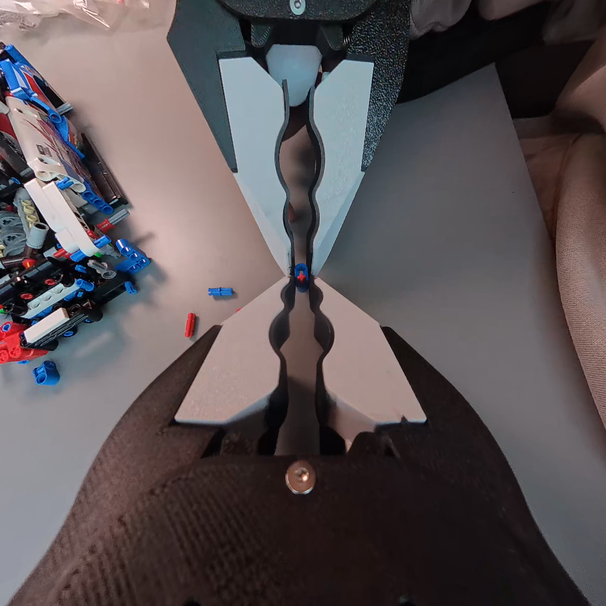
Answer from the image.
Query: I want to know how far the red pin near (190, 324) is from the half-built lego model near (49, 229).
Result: 109 mm
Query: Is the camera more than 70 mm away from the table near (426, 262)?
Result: Yes
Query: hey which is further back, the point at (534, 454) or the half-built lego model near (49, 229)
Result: The half-built lego model near (49, 229)
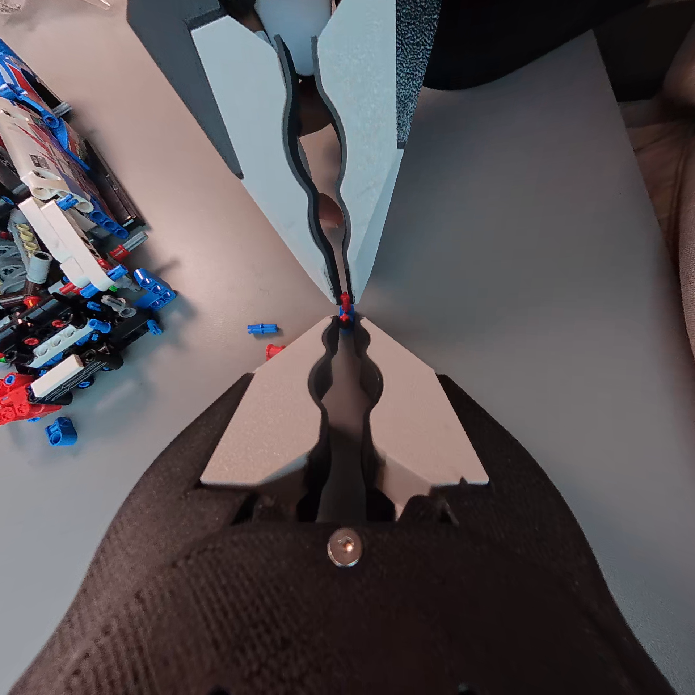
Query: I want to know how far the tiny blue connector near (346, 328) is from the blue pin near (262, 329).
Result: 46 mm
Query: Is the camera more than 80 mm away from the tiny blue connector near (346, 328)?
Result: Yes
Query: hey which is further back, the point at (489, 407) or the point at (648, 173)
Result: The point at (648, 173)
